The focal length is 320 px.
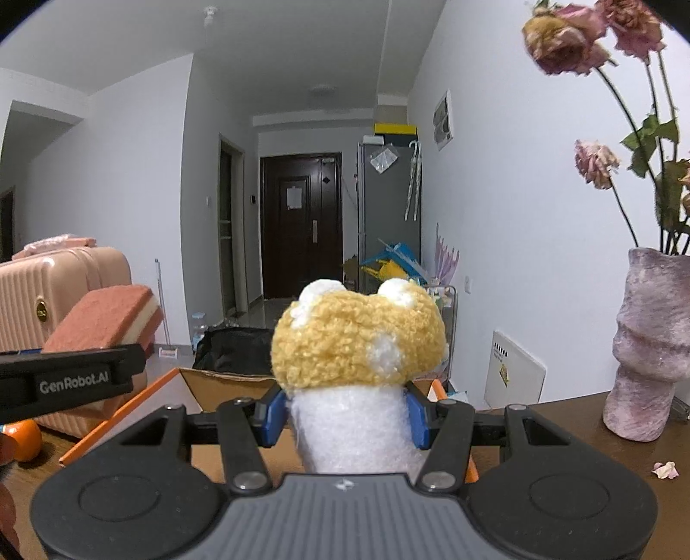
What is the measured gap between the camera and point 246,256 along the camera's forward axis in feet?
12.783

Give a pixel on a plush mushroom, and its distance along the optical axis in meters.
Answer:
(361, 357), 0.117 meters

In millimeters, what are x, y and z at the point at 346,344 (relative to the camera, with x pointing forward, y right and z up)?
(116, 0, -12)

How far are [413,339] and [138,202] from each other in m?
2.878

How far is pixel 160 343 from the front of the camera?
8.169 ft

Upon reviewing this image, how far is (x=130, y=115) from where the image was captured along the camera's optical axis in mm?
1990

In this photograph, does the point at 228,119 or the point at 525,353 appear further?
the point at 228,119

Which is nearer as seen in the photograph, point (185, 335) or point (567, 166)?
point (567, 166)

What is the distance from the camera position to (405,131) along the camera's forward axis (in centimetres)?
258.0

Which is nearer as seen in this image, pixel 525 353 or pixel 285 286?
pixel 525 353

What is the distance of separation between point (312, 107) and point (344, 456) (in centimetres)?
449.4

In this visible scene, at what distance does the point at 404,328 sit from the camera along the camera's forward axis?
130mm

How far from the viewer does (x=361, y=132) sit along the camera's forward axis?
403.0 cm

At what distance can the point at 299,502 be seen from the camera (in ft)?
0.162

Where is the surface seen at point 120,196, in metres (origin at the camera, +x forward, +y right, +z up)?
(2.169, -1.978, 1.003)

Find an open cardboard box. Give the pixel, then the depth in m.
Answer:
(224, 382), 0.372 m

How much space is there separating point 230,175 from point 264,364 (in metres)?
3.252

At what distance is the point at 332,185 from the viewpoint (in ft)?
13.973

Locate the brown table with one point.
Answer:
(573, 427)

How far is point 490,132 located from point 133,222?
2.672 m
